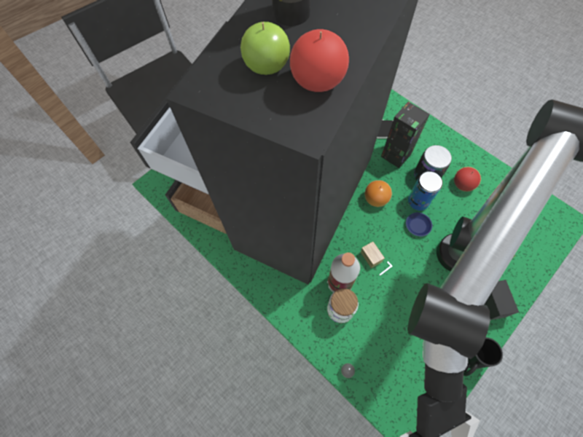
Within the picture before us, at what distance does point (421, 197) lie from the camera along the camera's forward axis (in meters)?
1.095

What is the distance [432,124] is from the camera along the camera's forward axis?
1299 millimetres

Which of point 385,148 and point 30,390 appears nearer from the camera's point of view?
point 385,148

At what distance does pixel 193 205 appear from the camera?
1.167 m

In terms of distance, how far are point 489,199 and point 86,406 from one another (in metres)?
1.871

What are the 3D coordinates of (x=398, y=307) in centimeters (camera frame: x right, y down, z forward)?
(29.0, 24.1, 104.9)

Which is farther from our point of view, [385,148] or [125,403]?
[125,403]

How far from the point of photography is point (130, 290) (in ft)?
6.518

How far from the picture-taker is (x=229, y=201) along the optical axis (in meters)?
0.796

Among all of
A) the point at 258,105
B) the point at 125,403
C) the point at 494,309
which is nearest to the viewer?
the point at 258,105

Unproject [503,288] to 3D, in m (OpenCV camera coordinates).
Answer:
(0.543, 0.180, 0.996)

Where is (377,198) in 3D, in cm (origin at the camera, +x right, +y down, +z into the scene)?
(24.9, -5.8, 112.0)

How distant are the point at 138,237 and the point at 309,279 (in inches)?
54.61

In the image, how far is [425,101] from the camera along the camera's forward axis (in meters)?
2.459

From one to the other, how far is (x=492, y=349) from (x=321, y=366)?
420mm

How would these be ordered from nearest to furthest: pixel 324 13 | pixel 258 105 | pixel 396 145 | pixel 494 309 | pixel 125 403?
pixel 258 105
pixel 324 13
pixel 494 309
pixel 396 145
pixel 125 403

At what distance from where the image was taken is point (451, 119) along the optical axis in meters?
2.396

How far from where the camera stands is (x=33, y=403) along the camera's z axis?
5.825ft

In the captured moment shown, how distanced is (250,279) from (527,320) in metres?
1.530

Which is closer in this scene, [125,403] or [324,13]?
[324,13]

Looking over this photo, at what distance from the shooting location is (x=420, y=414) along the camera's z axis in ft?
2.003

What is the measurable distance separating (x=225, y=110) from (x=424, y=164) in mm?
756

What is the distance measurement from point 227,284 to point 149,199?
0.890m
